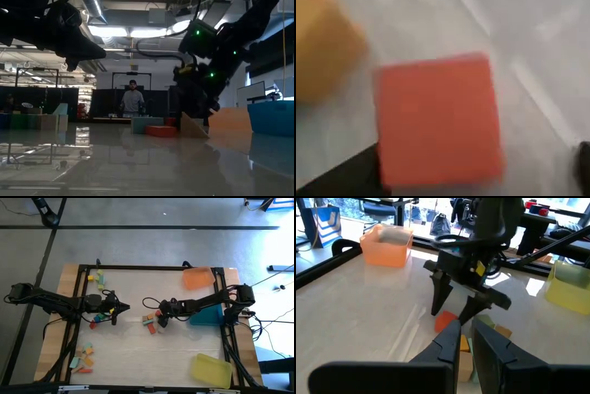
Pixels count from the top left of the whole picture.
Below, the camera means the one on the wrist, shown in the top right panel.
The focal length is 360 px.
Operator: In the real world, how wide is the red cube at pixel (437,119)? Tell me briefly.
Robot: About 2.9 cm across.
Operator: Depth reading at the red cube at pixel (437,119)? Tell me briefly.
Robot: That's 8.7 cm.
